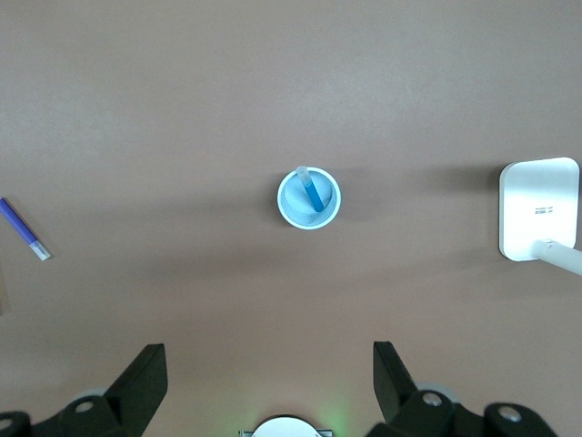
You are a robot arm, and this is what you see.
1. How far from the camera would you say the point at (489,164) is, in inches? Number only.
22.8
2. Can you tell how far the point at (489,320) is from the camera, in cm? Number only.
64.0
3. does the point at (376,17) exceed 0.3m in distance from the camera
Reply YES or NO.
YES
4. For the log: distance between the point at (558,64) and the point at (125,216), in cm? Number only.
74.9
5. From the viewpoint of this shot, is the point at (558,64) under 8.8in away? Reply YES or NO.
NO
